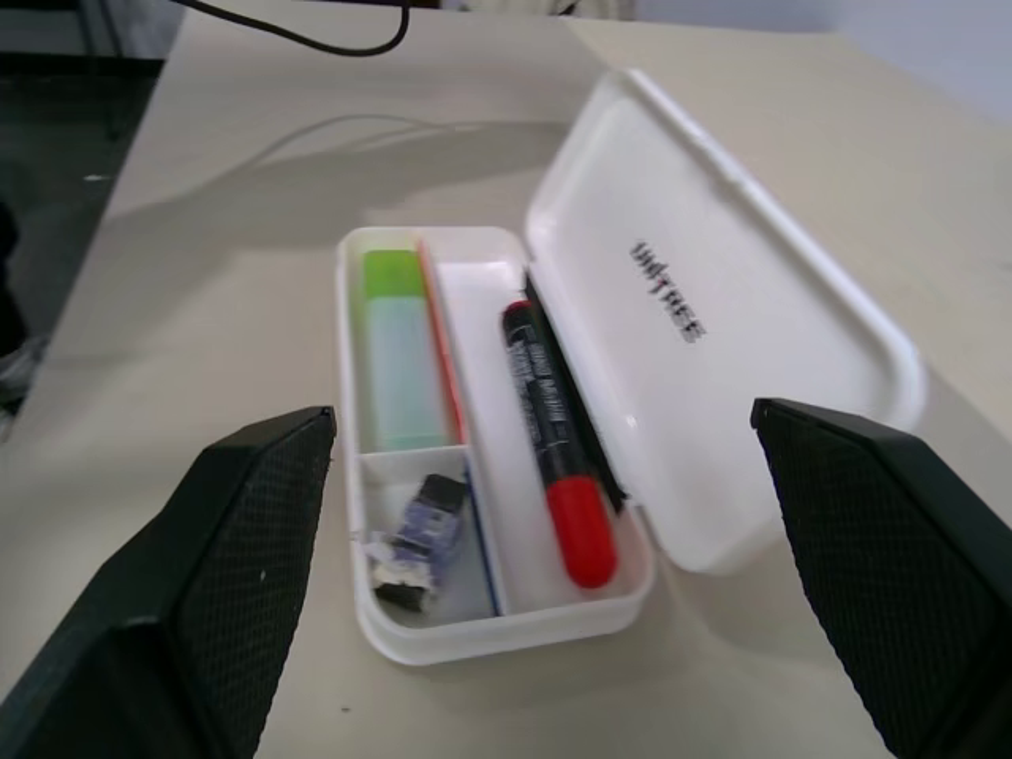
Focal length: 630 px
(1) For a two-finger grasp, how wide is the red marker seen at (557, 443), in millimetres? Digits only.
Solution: 15
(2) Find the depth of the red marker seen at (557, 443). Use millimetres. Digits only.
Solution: 205
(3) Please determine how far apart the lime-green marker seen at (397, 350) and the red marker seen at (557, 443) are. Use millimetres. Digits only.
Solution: 72
